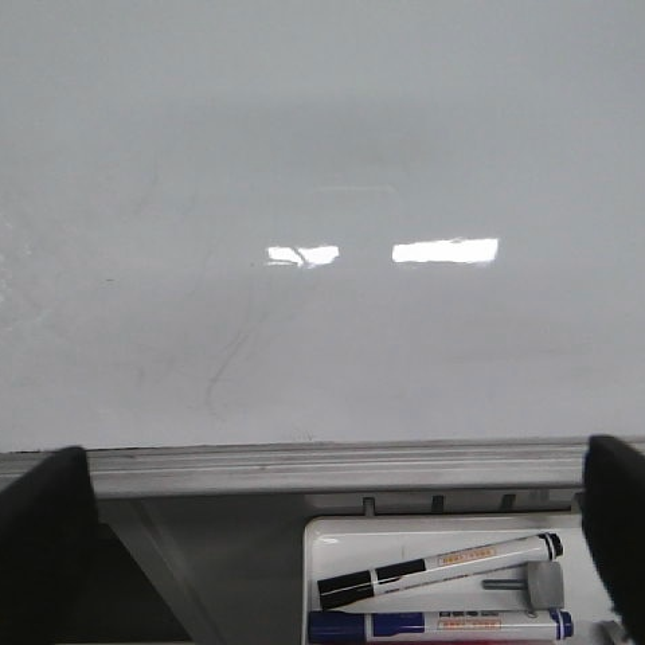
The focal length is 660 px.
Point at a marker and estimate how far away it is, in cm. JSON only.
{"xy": [542, 547], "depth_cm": 38.4}
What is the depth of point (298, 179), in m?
0.246
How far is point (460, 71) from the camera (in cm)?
23.6
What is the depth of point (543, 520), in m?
0.393
